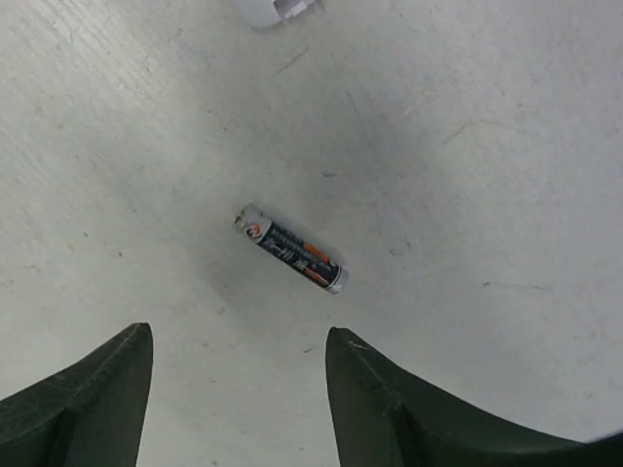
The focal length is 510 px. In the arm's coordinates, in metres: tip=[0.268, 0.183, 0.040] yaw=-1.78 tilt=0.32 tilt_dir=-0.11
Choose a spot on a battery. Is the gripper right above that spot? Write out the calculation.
Battery: pixel (253, 223)
Where the gripper would land: (241, 272)
Offset right in the picture ≈ 0.004 m
Offset up in the picture ≈ 0.020 m
Picture right, in the arm's axes = (cos(yaw), sin(yaw)) = (cos(-1.78), sin(-1.78)) = (-0.208, -0.978)
Picture up, in the arm's axes = (-sin(yaw), cos(yaw)) = (0.978, -0.208)
Move = offset right * picture right + offset up * picture up = 0.004 * (-0.208, -0.978) + 0.020 * (0.978, -0.208) = (0.019, -0.008) m
Goal = tip + move = (0.268, 0.183) + (0.019, -0.008) = (0.287, 0.175) m
Length of the move = sqrt(0.019^2 + (-0.008)^2) = 0.021 m
Lined up (within 0.02 m)? 0.021 >= 0.02, so no
